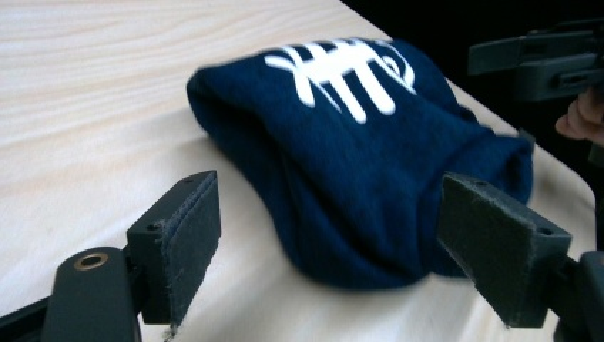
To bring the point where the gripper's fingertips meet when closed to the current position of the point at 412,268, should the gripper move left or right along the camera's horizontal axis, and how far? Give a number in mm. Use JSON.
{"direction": "right", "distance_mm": 39}

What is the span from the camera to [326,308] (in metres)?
0.143

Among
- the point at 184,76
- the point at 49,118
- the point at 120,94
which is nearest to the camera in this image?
the point at 49,118

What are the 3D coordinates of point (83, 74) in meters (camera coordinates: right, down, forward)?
(-0.129, -0.057, 0.181)

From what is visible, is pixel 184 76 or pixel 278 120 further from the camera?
pixel 184 76

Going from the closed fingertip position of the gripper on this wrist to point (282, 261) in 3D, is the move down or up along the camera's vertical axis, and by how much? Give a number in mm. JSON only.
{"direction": "down", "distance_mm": 37}

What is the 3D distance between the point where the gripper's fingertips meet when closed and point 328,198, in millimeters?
22

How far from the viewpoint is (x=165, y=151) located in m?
0.167

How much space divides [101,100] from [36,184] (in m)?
0.061

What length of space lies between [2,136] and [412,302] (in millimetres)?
214

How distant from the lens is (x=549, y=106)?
358 millimetres

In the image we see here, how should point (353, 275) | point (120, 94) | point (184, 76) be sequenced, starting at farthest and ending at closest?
point (184, 76) > point (120, 94) > point (353, 275)

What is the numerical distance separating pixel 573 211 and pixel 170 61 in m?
0.367

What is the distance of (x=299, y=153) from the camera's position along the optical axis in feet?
0.442

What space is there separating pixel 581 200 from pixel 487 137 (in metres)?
0.187

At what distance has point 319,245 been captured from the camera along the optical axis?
0.440 ft

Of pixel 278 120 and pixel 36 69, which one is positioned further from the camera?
pixel 36 69

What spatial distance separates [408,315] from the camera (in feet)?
0.512

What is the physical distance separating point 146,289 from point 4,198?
4.20 inches

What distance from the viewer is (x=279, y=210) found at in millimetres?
157

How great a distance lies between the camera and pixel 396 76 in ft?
0.656

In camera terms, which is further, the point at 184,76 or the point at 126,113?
the point at 184,76

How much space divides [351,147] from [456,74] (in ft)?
1.125

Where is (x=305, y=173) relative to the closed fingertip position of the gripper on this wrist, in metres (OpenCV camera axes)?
(-0.008, -0.007, 0.023)

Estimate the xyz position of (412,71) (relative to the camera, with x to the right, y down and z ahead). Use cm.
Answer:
(8.6, -7.7, 24.0)

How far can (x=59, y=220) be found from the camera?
0.418 feet

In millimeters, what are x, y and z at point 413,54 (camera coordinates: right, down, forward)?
(92, -96, 255)
